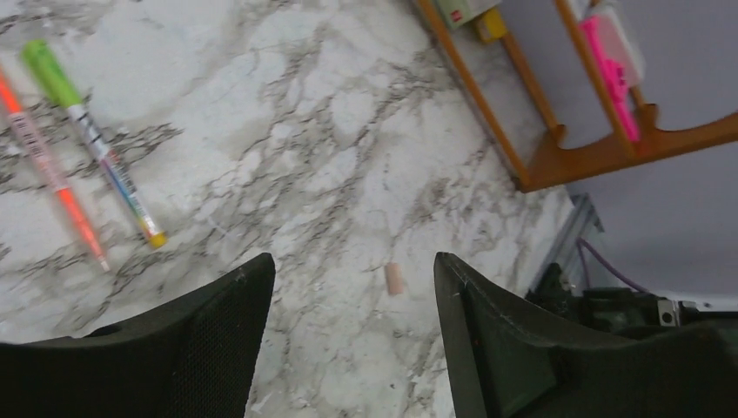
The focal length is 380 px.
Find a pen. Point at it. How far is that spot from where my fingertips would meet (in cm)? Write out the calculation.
Where the fingertips would meet: pixel (354, 260), depth ≈ 14.9 cm
Pen: pixel (36, 54), depth ≈ 22.3 cm
Forward = object depth - fingertip depth = 22.3 - 14.9 = 7.4 cm
Right of the fingertips ≈ -19.3 cm
Down from the fingertips ≈ -11.3 cm
Distance = sqrt(forward^2 + right^2 + down^2) = sqrt(7.4^2 + (-19.3)^2 + (-11.3)^2) = 23.6 cm
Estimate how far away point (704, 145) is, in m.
0.400
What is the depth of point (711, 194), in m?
0.613
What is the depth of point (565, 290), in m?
0.585
